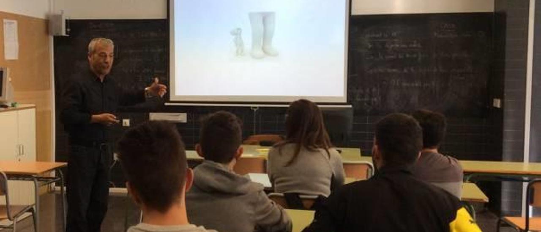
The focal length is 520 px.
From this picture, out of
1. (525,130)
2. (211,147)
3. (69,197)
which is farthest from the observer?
(525,130)

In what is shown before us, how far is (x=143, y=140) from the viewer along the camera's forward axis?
120 centimetres

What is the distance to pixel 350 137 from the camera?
5520 mm

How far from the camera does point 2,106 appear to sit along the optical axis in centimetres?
496

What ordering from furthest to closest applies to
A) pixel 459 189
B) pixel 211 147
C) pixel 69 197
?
pixel 69 197, pixel 459 189, pixel 211 147

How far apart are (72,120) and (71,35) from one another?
293 centimetres

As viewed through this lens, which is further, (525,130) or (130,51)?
(130,51)

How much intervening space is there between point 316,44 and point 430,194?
4.18 m

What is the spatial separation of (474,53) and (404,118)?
160 inches

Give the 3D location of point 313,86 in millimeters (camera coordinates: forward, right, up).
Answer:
(5797, 476, 331)

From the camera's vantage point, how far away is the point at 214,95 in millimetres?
5988

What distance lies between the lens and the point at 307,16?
5.71m

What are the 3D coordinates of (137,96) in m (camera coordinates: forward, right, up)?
(4.12, -1.05, 0.15)

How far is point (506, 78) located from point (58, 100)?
4964mm

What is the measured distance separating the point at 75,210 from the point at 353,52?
3322 millimetres

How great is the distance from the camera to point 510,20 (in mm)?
5012

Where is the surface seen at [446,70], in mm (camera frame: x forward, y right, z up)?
(5539, 1866, 477)

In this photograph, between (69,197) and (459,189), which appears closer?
(459,189)

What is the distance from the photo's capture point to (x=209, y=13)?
592cm

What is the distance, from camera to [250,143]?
502 cm

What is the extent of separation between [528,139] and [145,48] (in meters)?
4.18

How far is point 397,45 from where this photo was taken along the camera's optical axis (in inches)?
220
